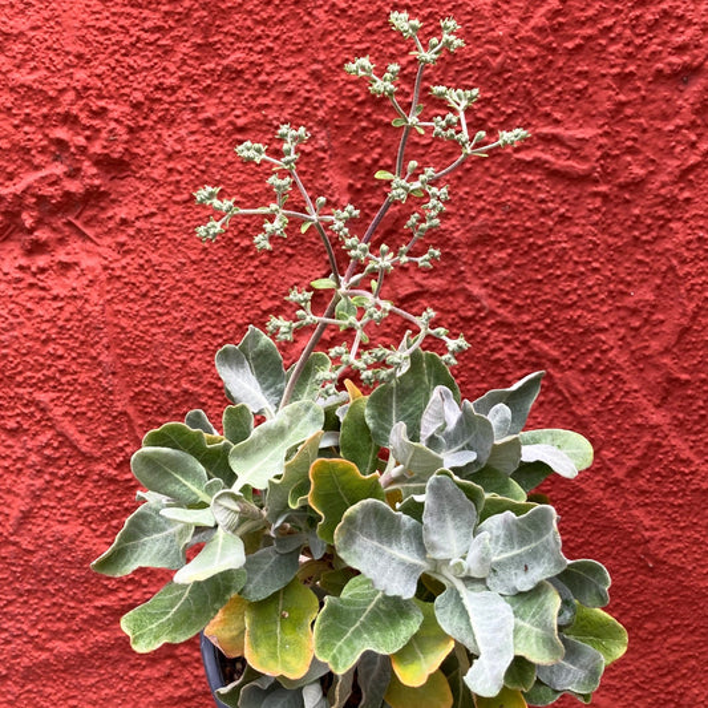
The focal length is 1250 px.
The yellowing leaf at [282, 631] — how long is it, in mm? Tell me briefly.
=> Somewhere around 61 millimetres.
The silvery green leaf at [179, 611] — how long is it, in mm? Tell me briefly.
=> Somewhere around 80 millimetres.
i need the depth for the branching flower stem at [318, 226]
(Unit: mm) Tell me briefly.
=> Depth: 771 millimetres.
